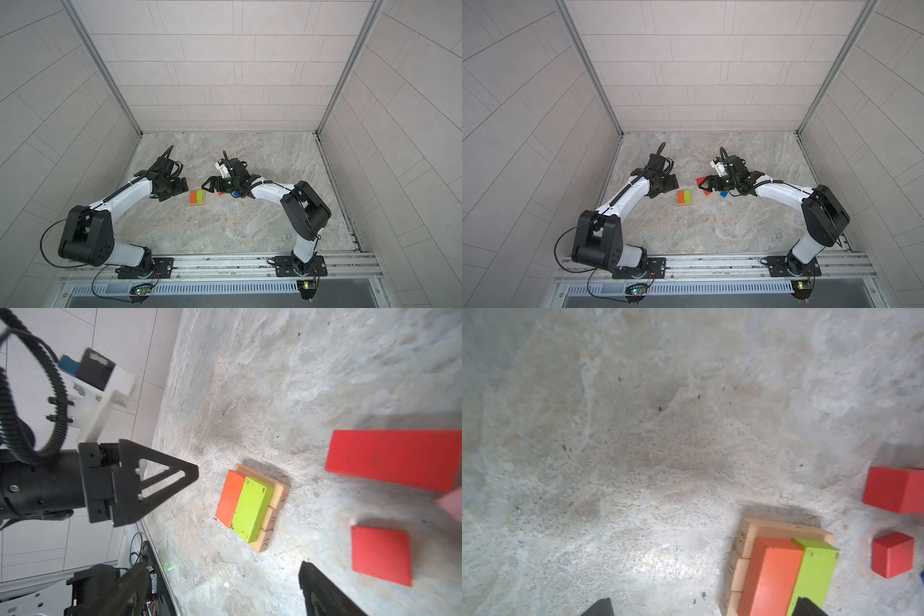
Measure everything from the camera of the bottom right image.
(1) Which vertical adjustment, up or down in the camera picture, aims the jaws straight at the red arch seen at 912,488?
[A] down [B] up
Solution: [B]
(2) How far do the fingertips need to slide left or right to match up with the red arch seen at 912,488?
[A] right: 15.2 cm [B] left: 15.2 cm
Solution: [A]
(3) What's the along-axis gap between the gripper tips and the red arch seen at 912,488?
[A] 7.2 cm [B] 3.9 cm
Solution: [A]
